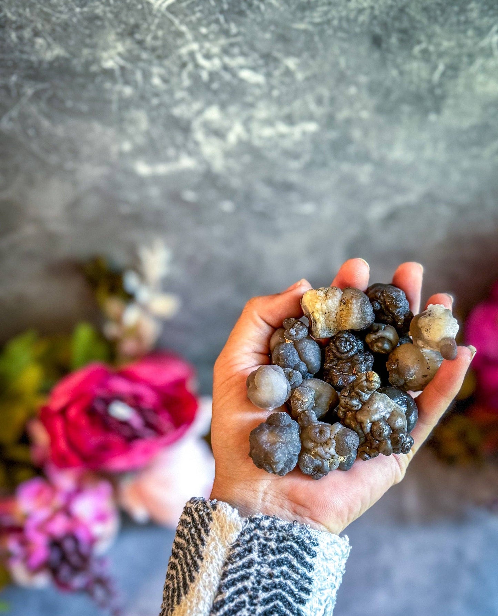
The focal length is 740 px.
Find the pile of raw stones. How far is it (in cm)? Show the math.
Position in the image: (346, 379)
Edges: (256, 464), (437, 303)
Size in pixels = √((437 - 256)² + (464 - 303)²) = 242 px
Actual size ≈ 12.6 cm
Distance from the camera = focal length · actual size / size in pixels = 740 · 12.6 / 242 = 38.5 cm
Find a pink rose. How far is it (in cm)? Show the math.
Position in the image: (119, 413)
Edges: (50, 438), (190, 385)
Size in pixels = √((190 - 50)² + (438 - 385)²) = 150 px
Actual size ≈ 9.6 cm
Distance from the camera = focal length · actual size / size in pixels = 740 · 9.6 / 150 = 47.4 cm
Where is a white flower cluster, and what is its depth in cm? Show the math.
Position in the image: (141, 305)
Edges: (123, 358), (161, 242)
Size in pixels = √((161 - 123)² + (358 - 242)²) = 122 px
Actual size ≈ 9.0 cm
Distance from the camera = focal length · actual size / size in pixels = 740 · 9.0 / 122 = 54.6 cm
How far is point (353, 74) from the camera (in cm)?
42.7
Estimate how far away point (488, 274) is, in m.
0.522
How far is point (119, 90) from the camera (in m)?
0.430
